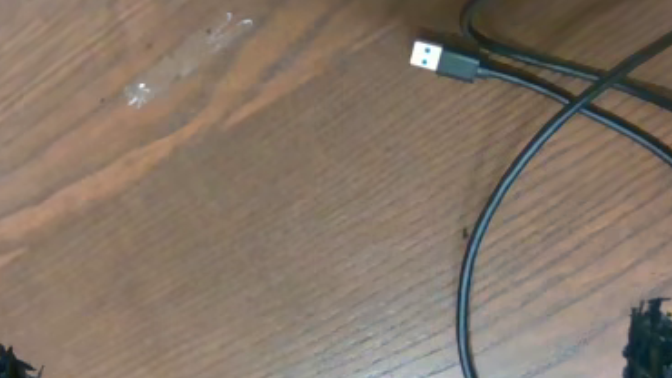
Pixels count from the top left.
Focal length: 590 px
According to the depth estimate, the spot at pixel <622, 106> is 25 centimetres from the camera.
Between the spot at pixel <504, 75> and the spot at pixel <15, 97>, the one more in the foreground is the spot at pixel <504, 75>.
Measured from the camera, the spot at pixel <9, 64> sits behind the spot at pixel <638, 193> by 9 centimetres.
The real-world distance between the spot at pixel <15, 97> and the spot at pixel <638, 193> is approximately 33 centimetres.
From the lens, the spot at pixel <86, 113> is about 33 centimetres away.
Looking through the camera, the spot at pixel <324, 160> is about 29 centimetres away.
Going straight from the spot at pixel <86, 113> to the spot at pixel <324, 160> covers 14 centimetres.
